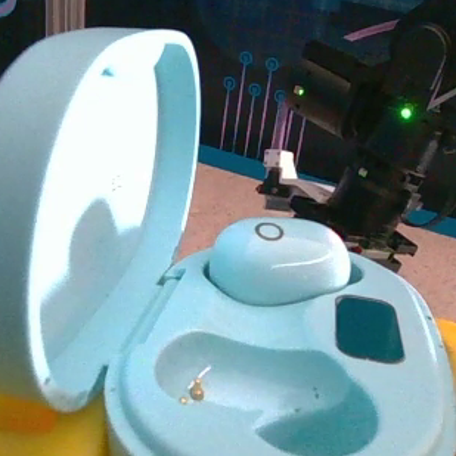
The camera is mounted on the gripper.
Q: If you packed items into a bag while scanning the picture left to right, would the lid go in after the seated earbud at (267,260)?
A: no
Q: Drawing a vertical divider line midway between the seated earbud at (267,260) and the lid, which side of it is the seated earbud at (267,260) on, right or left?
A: right
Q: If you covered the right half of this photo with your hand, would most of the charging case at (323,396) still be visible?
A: no
